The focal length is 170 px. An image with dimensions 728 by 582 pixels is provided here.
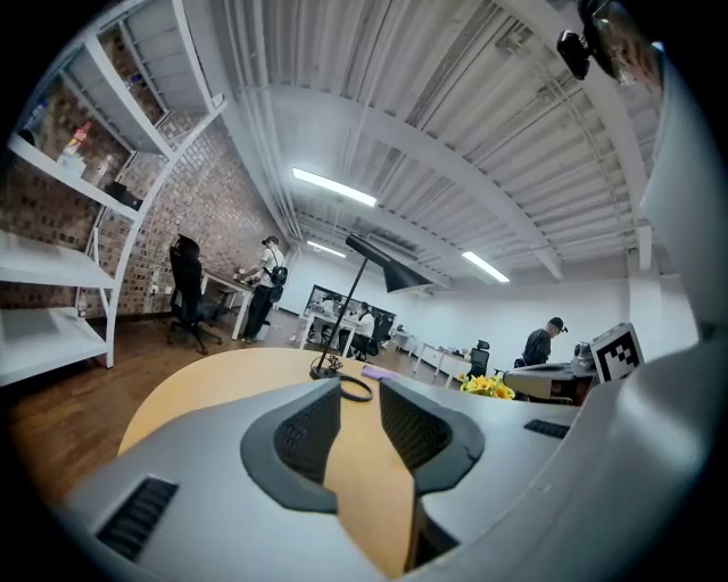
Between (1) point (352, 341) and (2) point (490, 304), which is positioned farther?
(2) point (490, 304)

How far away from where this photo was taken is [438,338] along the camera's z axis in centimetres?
518.9

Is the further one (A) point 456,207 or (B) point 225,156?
(A) point 456,207

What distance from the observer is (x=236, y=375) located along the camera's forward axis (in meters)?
0.334

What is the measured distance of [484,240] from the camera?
2841 mm

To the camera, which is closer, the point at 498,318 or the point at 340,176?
the point at 340,176

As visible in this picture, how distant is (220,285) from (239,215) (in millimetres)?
1255

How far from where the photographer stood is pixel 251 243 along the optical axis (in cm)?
329.7

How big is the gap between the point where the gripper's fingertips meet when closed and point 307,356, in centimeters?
63.4

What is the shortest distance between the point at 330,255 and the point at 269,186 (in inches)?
120.17

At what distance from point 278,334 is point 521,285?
529.2 centimetres

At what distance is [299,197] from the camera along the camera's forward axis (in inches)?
143.23

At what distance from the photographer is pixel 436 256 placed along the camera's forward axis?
4331mm

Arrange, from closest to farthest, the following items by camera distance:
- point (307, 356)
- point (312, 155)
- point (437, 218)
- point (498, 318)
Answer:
point (307, 356), point (312, 155), point (437, 218), point (498, 318)

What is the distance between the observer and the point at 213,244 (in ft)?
6.873

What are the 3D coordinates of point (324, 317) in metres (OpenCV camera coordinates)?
(-0.613, 0.411, 2.641)

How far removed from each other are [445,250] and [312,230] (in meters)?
3.629

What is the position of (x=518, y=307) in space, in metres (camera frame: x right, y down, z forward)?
(3.346, 0.353, 3.043)

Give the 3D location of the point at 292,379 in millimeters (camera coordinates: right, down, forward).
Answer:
(-200, 247, 437)

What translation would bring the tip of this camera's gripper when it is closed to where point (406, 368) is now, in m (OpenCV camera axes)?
(1.047, 1.883, 3.938)

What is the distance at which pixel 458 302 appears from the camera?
490.9 centimetres

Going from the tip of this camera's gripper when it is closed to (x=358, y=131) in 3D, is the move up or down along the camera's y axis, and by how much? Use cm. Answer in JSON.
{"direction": "up", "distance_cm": 162.8}

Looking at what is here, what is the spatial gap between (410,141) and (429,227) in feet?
6.572

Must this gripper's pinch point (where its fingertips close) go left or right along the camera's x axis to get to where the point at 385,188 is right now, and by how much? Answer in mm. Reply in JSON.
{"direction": "right", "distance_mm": 331}

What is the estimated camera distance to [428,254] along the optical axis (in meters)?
4.413

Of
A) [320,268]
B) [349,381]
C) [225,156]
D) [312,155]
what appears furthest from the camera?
[320,268]

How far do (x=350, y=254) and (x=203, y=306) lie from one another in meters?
4.509
